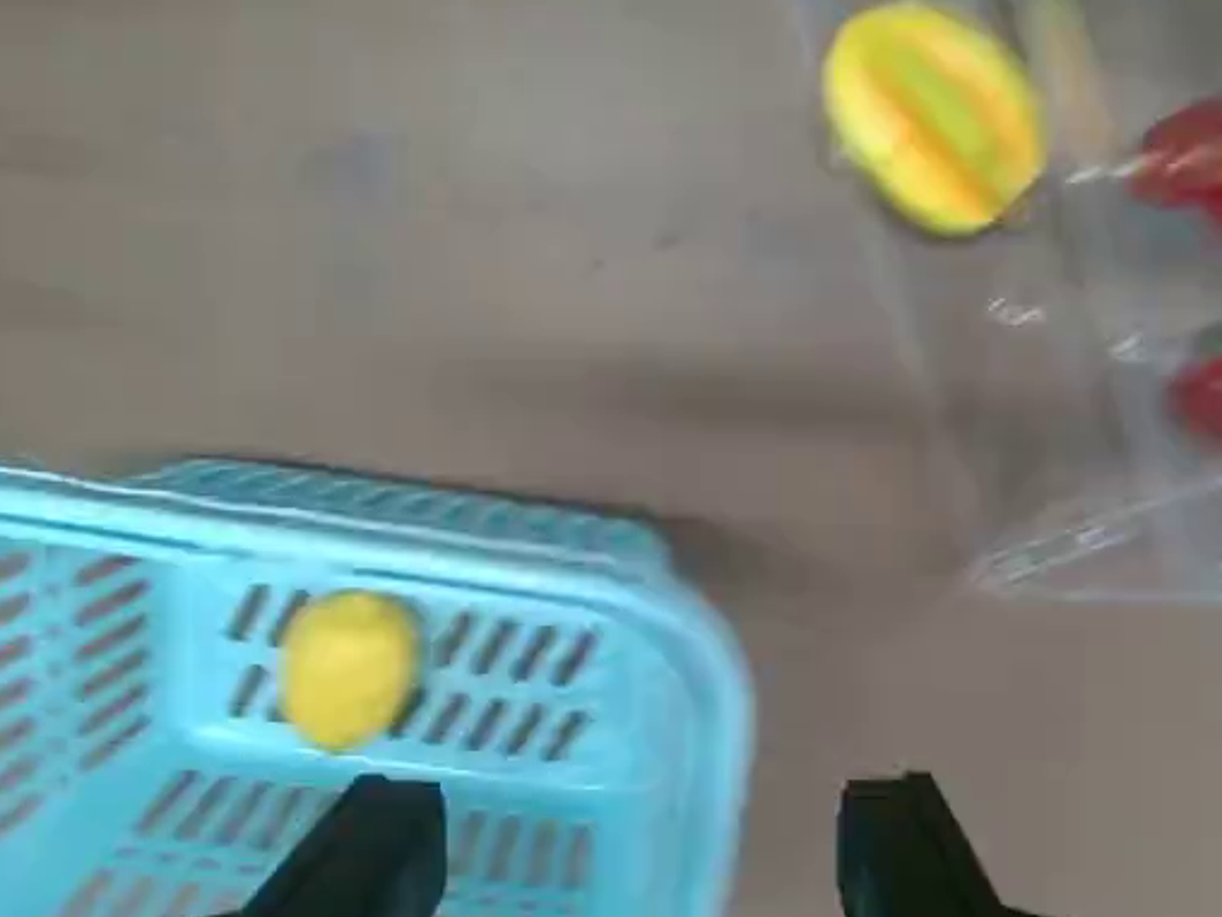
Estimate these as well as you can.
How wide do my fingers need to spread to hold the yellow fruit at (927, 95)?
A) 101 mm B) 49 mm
A
